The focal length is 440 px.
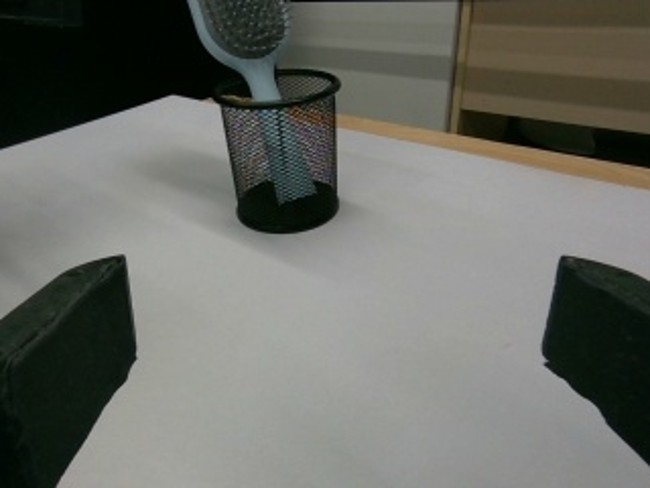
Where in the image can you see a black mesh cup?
(283, 153)

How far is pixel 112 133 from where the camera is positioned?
1.794ft

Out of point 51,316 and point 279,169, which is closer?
point 51,316

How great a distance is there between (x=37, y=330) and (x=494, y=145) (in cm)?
50.6

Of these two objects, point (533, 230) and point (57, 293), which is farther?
point (533, 230)

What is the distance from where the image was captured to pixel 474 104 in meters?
1.463

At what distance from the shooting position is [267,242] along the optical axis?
0.318m

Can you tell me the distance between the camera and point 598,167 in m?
0.438

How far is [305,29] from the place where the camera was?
1.677 m

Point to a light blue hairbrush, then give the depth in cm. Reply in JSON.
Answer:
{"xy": [248, 31], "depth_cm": 31.0}

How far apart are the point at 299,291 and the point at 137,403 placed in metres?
0.109

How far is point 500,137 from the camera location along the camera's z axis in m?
1.908

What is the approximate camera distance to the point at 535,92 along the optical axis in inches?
52.63

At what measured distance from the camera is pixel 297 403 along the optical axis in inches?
8.00

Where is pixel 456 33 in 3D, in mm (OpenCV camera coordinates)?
(397, -641, 1364)

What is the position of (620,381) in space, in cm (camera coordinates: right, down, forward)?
(4.9, 2.3, 7.6)

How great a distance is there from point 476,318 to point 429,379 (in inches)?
2.07

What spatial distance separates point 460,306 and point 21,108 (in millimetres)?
1064

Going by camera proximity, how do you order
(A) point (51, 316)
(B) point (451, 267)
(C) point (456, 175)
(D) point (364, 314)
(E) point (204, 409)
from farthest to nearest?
1. (C) point (456, 175)
2. (B) point (451, 267)
3. (D) point (364, 314)
4. (E) point (204, 409)
5. (A) point (51, 316)
